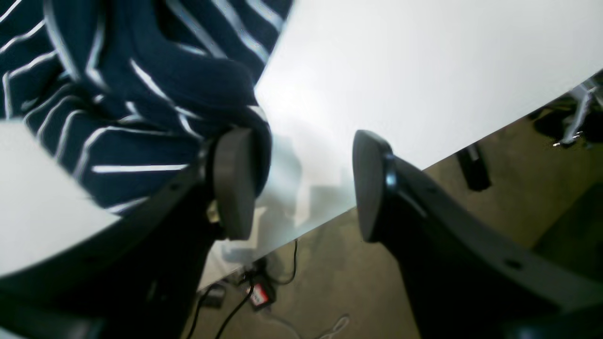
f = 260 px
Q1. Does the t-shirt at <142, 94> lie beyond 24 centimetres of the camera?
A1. No.

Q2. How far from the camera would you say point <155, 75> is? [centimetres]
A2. 18.1 centimetres.

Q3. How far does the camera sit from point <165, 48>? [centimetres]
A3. 18.4 centimetres.

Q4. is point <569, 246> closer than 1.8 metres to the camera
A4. Yes.

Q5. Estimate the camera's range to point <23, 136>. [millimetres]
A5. 210 millimetres.

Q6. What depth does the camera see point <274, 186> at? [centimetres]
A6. 24.6 centimetres.

